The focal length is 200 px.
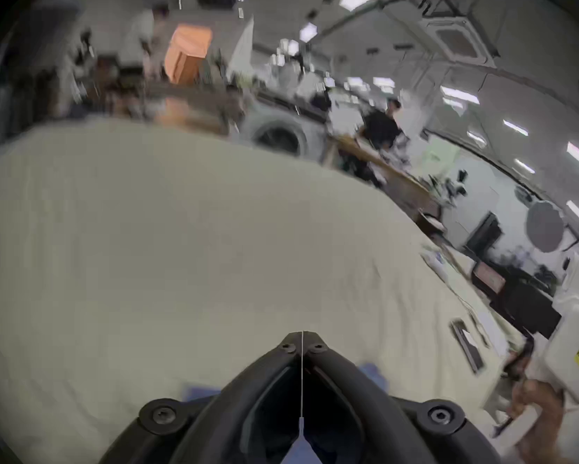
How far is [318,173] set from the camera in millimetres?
923

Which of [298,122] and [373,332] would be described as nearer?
[373,332]

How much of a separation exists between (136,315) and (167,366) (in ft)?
0.233

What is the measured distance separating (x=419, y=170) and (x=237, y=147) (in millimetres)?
5454

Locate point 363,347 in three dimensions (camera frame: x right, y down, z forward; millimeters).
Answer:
(113, 177, 258)

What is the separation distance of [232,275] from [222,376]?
0.145 metres

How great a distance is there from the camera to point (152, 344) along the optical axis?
0.528 feet

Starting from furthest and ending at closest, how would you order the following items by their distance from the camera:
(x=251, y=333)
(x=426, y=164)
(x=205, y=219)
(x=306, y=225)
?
(x=426, y=164), (x=306, y=225), (x=205, y=219), (x=251, y=333)

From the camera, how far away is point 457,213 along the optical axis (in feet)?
11.326

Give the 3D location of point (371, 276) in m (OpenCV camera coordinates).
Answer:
(0.184, 0.098, 0.414)

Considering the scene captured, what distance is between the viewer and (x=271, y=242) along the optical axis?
37.6 centimetres

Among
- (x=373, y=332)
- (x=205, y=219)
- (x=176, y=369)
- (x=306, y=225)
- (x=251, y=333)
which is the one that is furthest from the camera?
(x=306, y=225)

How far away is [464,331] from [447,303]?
105 mm

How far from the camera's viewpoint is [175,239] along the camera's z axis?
286mm

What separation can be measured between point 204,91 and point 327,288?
1.526 m

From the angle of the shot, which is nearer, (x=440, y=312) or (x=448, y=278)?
(x=440, y=312)

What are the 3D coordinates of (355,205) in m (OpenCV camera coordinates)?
(0.259, -0.107, 0.755)

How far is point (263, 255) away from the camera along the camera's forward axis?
1.117 ft

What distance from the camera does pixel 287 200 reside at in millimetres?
545

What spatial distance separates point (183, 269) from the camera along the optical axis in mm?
253

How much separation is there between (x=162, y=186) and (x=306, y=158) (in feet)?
4.336

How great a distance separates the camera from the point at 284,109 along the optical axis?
123.7 cm

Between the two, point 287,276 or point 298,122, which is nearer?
point 287,276
